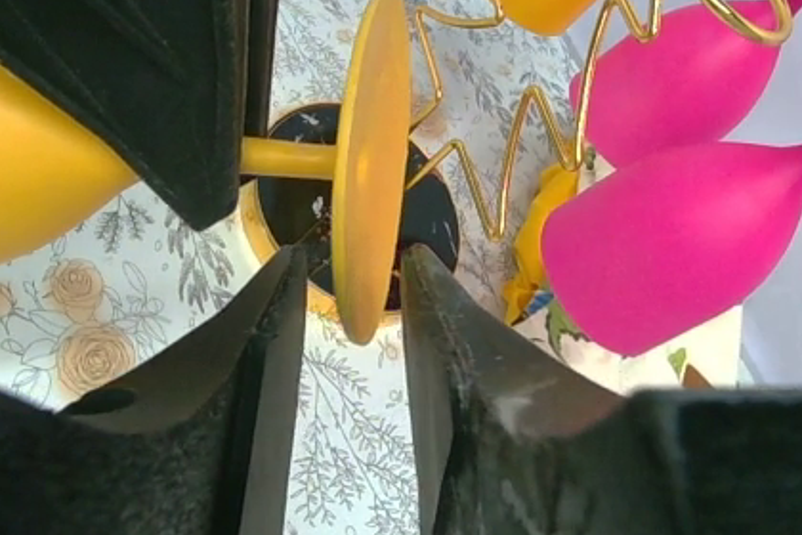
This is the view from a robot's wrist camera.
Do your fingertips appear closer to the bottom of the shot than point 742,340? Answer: no
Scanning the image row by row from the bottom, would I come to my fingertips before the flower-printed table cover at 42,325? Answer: no
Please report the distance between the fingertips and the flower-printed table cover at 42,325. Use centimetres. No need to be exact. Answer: 27 centimeters
